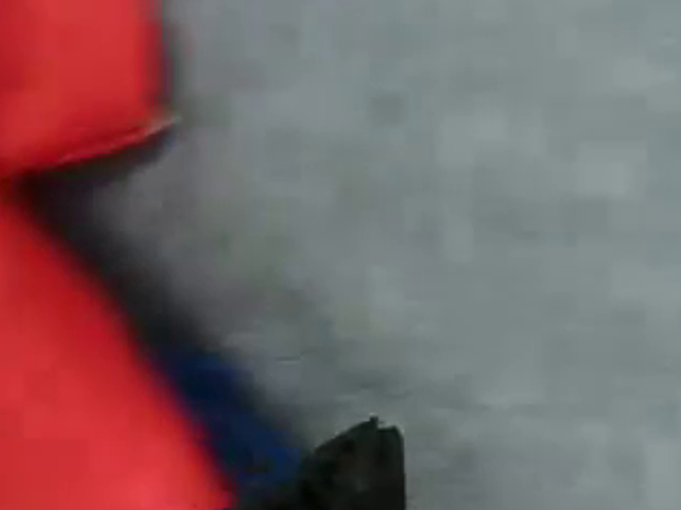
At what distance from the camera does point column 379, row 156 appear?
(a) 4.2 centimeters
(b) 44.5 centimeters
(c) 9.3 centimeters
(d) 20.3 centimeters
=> d
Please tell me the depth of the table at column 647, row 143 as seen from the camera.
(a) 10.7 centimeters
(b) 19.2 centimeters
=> b
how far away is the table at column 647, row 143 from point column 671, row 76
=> 1.4 centimeters.
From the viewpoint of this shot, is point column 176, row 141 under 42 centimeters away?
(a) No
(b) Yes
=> b
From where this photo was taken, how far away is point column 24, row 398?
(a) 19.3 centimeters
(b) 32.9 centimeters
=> a
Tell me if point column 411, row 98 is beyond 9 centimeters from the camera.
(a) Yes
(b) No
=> a
